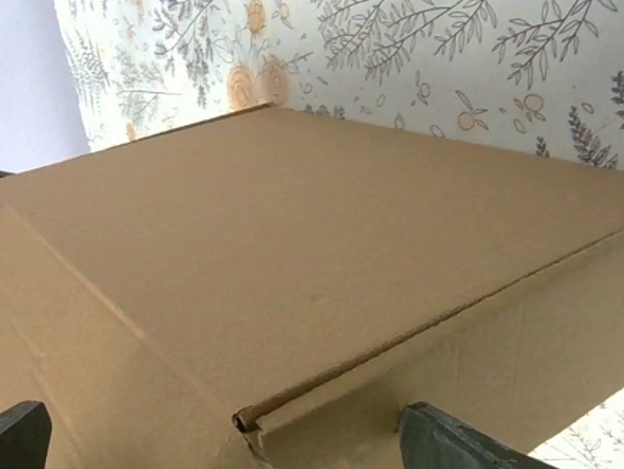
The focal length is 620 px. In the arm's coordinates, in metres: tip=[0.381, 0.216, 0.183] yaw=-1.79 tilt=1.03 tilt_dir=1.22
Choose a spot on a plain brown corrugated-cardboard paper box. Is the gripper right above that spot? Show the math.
Plain brown corrugated-cardboard paper box: pixel (265, 275)
Where the gripper would land: (224, 405)
Error right in the image ≈ -0.029 m (measured parallel to the ground, though from here the point appears right of the landing spot)
Error up in the image ≈ 0.007 m
Image right, in the arm's axes = (cos(yaw), sin(yaw)) = (cos(-1.79), sin(-1.79)) = (-0.217, -0.976)
Image up, in the arm's axes = (-sin(yaw), cos(yaw)) = (0.976, -0.217)
Move = error right * image right + error up * image up = -0.029 * (-0.217, -0.976) + 0.007 * (0.976, -0.217) = (0.013, 0.027) m
Goal = tip + move = (0.381, 0.216) + (0.013, 0.027) = (0.394, 0.243) m
Distance to move = sqrt(0.013^2 + 0.027^2) = 0.030 m
Lined up (within 0.02 m)? 0.030 >= 0.02, so no
